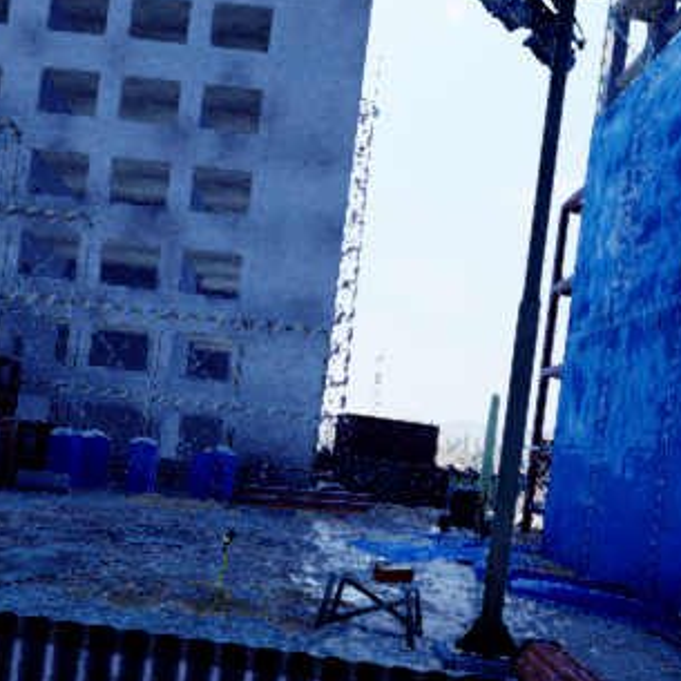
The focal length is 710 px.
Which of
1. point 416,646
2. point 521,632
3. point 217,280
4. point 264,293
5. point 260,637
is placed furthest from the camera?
point 217,280

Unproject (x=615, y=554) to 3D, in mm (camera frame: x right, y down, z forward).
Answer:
(7729, 6230, 20615)

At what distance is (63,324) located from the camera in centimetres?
4114

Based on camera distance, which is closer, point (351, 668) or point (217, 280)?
point (351, 668)

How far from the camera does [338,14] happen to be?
37.1m

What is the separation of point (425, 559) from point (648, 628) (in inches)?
271

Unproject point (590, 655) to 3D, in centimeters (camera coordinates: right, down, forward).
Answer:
(440, 565, 1255)

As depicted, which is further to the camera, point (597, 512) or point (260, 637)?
point (597, 512)

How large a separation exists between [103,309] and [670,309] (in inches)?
962

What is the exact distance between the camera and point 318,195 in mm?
35763

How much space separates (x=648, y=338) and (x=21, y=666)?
18.1m

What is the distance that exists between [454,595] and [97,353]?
31448 mm

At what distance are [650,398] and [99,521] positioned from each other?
52.9 ft

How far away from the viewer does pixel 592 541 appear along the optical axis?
72.8ft

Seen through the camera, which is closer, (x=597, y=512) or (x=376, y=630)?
(x=376, y=630)

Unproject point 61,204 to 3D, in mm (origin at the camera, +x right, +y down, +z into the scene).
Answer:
(-13766, -6469, 34875)

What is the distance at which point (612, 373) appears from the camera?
23.0 meters

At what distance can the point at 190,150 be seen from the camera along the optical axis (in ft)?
117

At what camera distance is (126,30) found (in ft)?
119

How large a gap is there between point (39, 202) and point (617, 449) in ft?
92.5

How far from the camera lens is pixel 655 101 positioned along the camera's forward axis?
2367 cm

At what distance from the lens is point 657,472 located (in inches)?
756

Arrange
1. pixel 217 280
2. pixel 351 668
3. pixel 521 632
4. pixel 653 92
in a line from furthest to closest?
pixel 217 280 > pixel 653 92 > pixel 521 632 > pixel 351 668
